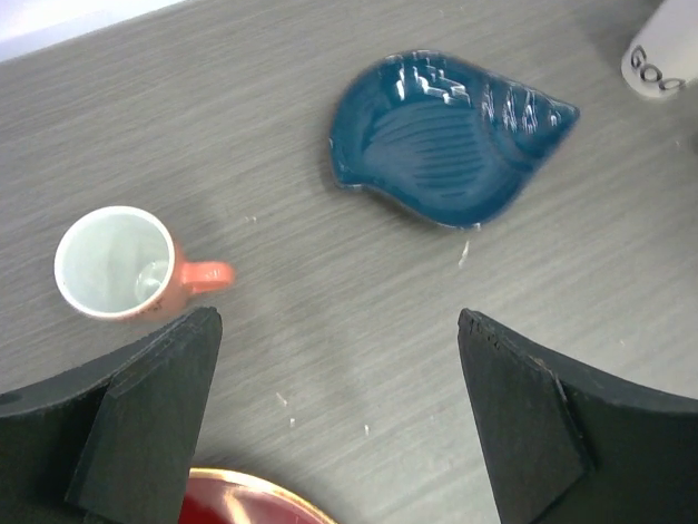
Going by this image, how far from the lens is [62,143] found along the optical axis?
14.32 inches

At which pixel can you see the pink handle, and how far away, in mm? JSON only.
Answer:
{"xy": [209, 275], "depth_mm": 277}

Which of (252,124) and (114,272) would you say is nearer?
(114,272)

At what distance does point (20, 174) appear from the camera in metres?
0.355

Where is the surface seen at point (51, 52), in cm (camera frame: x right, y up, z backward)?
(-26.4, 18.6, -38.3)

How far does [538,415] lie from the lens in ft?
0.292

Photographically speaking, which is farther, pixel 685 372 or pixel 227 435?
pixel 685 372

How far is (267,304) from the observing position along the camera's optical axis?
343 mm

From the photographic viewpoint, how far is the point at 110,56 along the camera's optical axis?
0.386 metres

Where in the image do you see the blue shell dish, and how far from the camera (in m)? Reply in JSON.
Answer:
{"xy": [452, 136], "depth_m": 0.374}

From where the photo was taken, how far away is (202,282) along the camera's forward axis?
280 mm

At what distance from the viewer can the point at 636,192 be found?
38.9 centimetres

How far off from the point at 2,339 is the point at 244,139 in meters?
0.241

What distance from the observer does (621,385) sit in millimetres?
82

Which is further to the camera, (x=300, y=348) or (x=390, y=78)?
(x=390, y=78)

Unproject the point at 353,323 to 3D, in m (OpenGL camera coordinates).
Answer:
(0.003, -0.049, -0.344)

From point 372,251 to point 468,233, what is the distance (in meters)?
0.083

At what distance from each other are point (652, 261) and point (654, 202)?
5.6 centimetres

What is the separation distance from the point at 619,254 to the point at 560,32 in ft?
0.741
